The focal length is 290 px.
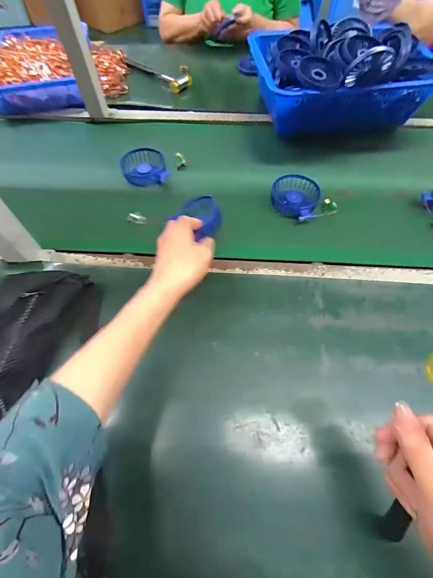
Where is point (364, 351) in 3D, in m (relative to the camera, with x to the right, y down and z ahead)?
(0.206, 0.086, 0.400)

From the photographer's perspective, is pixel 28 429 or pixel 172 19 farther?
pixel 172 19

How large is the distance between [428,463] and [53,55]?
1.14 meters

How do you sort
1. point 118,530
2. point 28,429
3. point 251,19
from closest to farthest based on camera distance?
point 28,429, point 118,530, point 251,19

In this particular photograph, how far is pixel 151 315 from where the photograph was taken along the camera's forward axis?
29.6 centimetres

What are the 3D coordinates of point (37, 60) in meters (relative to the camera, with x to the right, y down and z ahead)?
(-0.462, -0.589, 0.745)

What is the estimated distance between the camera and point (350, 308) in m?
0.43

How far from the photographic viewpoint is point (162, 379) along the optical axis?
0.40 metres

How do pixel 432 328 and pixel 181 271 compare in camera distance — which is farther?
pixel 432 328

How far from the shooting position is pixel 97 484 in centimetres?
32.3

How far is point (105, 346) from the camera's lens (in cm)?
26.5

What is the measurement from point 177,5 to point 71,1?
20.96 inches

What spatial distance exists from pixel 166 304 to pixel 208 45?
38.60 inches

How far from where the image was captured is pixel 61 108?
70.4cm

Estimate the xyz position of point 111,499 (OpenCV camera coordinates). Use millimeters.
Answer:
(-118, 237, 325)

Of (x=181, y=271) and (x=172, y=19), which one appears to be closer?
(x=181, y=271)

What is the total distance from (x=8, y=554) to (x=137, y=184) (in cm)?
54.2

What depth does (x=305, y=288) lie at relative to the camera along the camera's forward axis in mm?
439

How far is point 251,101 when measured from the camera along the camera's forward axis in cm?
76.0

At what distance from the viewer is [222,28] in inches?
30.24

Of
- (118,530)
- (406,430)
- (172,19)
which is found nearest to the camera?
(406,430)

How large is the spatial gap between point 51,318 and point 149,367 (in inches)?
5.77

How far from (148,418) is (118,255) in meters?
0.27
